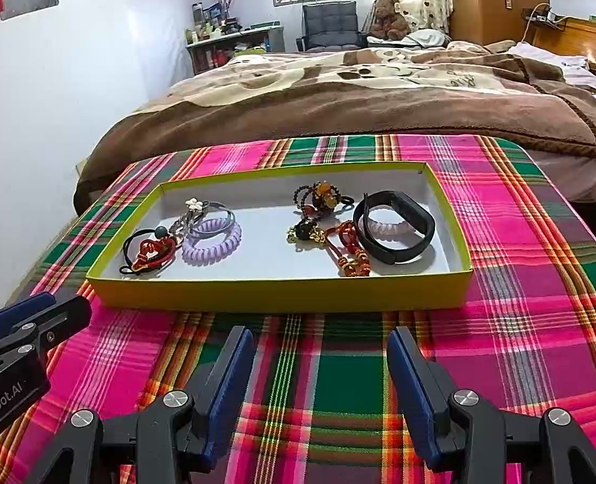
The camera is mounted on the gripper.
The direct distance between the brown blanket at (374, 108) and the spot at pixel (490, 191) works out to 52 centimetres.
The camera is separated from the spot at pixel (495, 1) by 141 centimetres.
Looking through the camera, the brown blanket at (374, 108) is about 74 centimetres away.
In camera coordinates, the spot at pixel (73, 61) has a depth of 125 centimetres.
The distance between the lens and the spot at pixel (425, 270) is 22 centimetres.
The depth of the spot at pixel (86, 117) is 143 centimetres.
